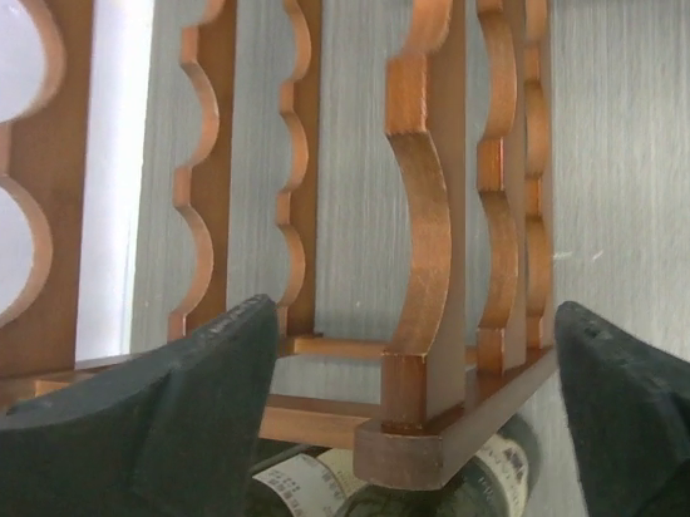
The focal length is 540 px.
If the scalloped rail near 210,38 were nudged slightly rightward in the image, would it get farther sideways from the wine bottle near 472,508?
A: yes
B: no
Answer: B
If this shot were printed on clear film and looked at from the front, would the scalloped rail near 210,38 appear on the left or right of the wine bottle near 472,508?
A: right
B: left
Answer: B
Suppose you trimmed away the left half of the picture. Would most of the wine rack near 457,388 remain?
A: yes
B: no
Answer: A
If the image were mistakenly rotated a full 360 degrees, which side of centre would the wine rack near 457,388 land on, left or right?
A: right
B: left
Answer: A
